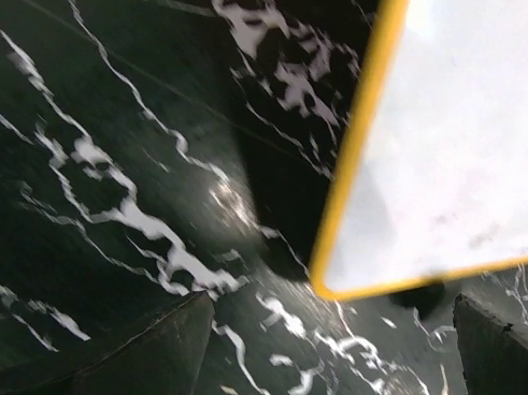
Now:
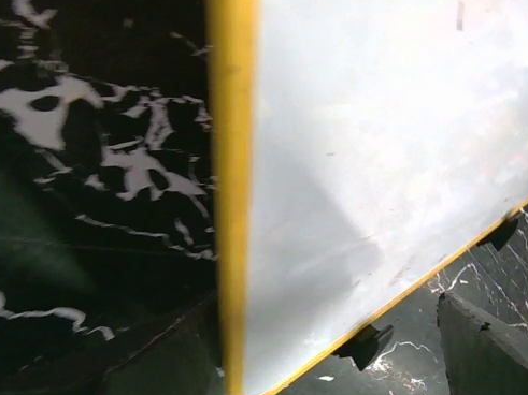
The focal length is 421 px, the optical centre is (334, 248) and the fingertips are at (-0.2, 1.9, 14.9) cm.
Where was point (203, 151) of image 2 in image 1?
[346, 92]
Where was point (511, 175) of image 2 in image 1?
out of view
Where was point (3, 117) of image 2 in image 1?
[227, 22]
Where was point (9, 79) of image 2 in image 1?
out of view
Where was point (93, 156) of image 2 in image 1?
[271, 67]
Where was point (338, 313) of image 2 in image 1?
[415, 244]
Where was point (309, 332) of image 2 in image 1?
[387, 251]
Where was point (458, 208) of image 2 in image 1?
out of view
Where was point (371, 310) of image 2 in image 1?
[446, 264]
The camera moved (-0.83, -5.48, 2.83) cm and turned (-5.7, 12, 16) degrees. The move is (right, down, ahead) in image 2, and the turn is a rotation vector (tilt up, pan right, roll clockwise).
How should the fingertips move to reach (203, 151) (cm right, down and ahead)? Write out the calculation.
In image 1: (346, 92)
Lens distortion: small
With the camera's turn undone = (346, 92) rotated by (5.7, -12, -16) degrees = (203, 53)
Shift in y = 53 − 151 = -98 px
Pixels from centre = 53 − 248 = -195 px
Depth = (focal length × move down − pixels from centre × move ahead) / shift = (421 × (-5.48) − (-195) × 2.83) / (-98) = (-2307.08 − (-551.85)) / (-98) = -1755.23 / (-98) = 17.9 cm
Right of the camera = (x − centre x) × depth / focal length = (203 − 334) × 17.9 / 421 = -5.6 cm
Down from the camera = (y − centre y) × depth / focal length = (151 − 248) × 17.9 / 421 = -4.1 cm
Offset = (right, down, depth) − fingertips = (-5.6, -4.1, 17.9) − (-0.2, 1.9, 14.9) = (-5.4, -6.0, 3.0) cm
Is that point where the fingertips would close? no
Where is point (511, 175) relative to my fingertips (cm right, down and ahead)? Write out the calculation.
In image 1: out of view, so can't triangulate
Estimated depth ≈ 23.4 cm
Right of the camera = (x − centre x) × depth / focal length = (511 − 334) × 23.4 / 421 = 9.8 cm
Down from the camera = (y − centre y) × depth / focal length = (175 − 248) × 23.4 / 421 = -4.1 cm
Offset = (right, down, depth) − fingertips = (9.8, -4.1, 23.4) − (-0.2, 1.9, 14.9) = (10.0, -6.0, 8.5) cm
Is that point where the fingertips would close? no
